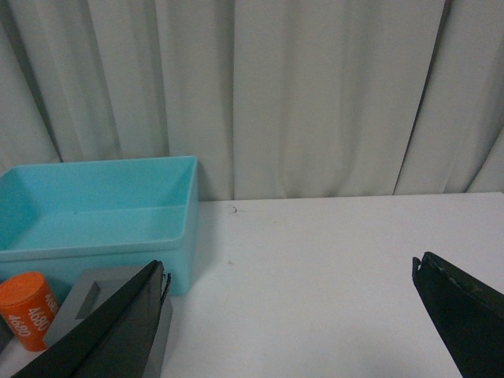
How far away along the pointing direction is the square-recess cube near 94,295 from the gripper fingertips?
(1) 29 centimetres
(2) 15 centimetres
(2) 15 centimetres
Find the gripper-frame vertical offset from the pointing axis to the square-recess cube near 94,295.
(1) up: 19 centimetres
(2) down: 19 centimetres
(2) down: 19 centimetres
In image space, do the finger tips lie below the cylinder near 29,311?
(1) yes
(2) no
(2) no
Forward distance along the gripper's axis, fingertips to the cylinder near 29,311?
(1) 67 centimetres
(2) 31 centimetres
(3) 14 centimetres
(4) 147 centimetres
(3) 14 centimetres
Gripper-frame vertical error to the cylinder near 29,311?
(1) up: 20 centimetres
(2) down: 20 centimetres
(2) down: 20 centimetres
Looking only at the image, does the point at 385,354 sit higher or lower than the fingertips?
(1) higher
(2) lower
(2) lower
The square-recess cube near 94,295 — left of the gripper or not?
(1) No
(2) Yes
(2) Yes
